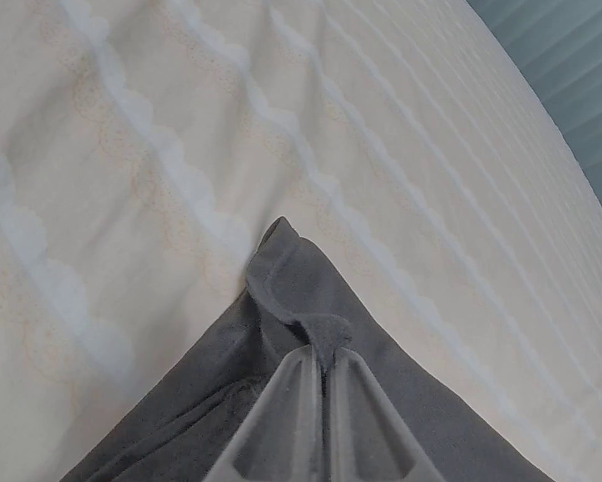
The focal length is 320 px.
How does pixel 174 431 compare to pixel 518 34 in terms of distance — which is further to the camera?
pixel 518 34

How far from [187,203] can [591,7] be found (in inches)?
63.09

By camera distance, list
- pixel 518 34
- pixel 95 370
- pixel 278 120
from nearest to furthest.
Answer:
pixel 95 370 → pixel 278 120 → pixel 518 34

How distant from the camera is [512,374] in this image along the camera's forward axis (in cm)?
26.2

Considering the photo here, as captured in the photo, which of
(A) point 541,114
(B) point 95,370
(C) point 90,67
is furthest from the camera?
(A) point 541,114

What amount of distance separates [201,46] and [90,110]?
0.087m

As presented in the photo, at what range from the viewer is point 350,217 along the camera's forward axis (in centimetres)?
21.1

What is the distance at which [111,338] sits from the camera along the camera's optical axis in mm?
122

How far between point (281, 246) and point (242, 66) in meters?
0.126

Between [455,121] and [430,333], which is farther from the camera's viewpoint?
[455,121]

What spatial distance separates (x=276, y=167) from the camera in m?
0.190

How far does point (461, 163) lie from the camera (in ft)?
1.079

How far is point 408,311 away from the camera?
214 mm

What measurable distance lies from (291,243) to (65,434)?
0.133 m

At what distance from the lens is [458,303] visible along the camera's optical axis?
247mm

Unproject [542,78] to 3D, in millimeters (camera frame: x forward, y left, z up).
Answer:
(1068, -1052, 670)

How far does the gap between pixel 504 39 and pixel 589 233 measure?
0.949 metres

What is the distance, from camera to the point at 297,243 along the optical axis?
17.4cm

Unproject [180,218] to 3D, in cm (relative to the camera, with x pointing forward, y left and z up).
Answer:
(15.1, 5.8, 1.0)

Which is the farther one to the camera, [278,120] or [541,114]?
[541,114]

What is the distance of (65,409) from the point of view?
105 mm

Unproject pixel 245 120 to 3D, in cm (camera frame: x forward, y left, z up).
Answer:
(18.7, 3.5, 7.2)

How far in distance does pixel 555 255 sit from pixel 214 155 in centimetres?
52.3
